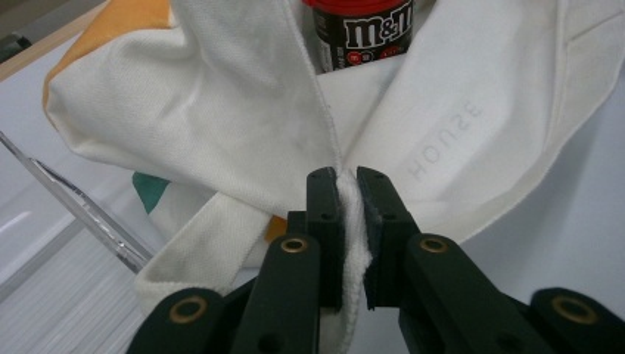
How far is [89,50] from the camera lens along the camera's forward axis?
0.11 meters

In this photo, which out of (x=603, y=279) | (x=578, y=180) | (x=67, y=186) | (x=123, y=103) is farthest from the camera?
(x=67, y=186)

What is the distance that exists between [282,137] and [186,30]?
0.05 m

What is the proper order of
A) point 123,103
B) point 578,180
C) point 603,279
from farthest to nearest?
point 578,180 > point 603,279 > point 123,103

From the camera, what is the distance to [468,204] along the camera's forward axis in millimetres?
143

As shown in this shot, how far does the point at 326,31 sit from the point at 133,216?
0.534 ft

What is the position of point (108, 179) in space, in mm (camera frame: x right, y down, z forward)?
(-139, 2, 215)

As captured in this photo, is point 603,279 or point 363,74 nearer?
point 603,279

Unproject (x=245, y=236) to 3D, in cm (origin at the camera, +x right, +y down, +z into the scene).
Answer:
(-2.5, 2.2, 11.8)

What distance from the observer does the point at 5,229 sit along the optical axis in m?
0.21

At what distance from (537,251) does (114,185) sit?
0.809 ft

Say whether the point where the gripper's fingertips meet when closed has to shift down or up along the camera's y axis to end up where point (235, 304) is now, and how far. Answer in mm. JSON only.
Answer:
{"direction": "down", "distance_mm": 18}

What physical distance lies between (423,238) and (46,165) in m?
0.27

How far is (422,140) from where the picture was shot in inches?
6.31

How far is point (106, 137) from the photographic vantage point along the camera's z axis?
0.12 metres

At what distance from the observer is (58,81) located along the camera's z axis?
0.11m

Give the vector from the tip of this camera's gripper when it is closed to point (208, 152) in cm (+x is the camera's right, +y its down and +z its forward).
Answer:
(-4.7, -1.6, 0.2)

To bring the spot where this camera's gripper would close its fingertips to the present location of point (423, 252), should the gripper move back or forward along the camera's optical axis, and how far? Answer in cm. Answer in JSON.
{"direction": "back", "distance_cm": 4.5}

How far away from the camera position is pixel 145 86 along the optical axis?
110 millimetres

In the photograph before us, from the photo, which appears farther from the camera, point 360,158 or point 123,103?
point 360,158

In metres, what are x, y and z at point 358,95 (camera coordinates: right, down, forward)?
(0.026, -0.046, 0.180)

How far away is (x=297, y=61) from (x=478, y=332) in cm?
8.2

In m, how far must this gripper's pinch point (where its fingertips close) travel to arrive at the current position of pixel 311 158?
0.02

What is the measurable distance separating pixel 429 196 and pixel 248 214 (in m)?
0.08

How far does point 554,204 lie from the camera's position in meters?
0.16

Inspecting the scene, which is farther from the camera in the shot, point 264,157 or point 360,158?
point 360,158

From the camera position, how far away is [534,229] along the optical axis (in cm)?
15.3
